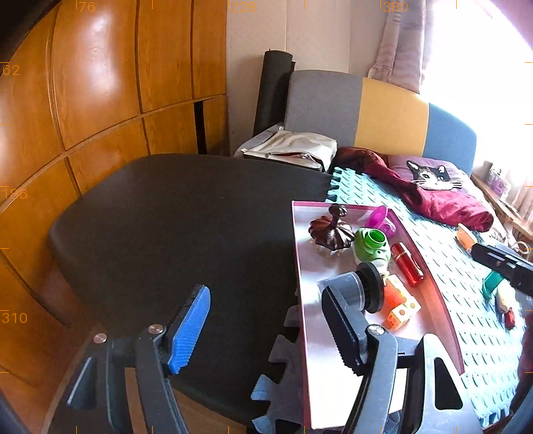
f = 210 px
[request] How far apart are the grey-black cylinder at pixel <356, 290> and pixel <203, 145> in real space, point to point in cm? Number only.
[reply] 121
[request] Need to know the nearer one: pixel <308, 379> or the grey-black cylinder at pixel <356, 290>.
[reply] pixel <308, 379>
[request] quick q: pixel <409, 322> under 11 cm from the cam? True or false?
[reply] False
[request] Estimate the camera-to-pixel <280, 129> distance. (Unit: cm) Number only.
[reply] 85
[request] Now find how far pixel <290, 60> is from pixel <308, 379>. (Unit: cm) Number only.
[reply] 135
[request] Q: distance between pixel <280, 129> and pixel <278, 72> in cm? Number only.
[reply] 43
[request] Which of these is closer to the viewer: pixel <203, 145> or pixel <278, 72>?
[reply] pixel <278, 72>
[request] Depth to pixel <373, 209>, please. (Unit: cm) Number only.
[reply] 32
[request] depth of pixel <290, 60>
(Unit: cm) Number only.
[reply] 87
